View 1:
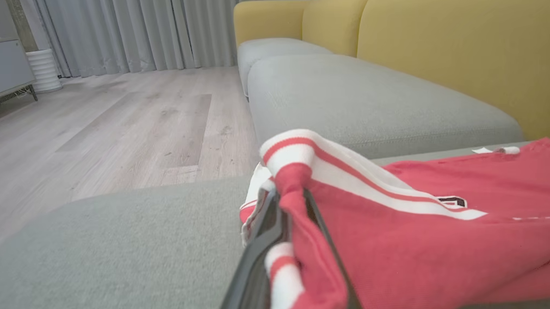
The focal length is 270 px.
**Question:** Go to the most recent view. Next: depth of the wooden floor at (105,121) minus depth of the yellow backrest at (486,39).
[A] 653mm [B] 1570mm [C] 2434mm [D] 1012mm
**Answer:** [D]

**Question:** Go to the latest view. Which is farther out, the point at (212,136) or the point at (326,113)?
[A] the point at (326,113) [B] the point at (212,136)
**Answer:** [B]

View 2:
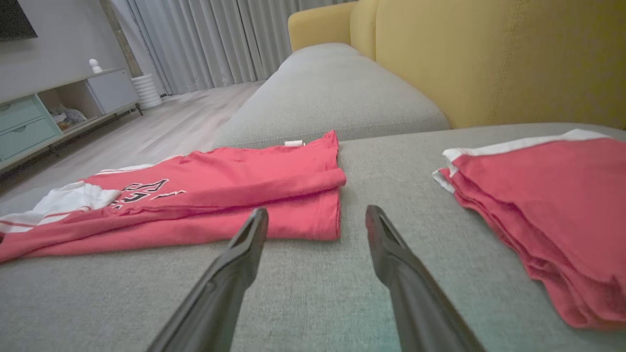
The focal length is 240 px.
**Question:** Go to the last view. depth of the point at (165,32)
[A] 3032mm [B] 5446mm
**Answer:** [A]

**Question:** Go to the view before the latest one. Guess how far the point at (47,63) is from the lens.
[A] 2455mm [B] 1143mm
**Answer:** [A]

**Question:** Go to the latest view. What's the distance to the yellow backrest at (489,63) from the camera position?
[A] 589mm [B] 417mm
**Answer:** [B]

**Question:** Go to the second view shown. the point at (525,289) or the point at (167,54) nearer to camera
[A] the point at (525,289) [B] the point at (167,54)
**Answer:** [A]

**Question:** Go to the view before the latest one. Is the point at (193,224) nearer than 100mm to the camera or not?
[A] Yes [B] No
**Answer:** [B]

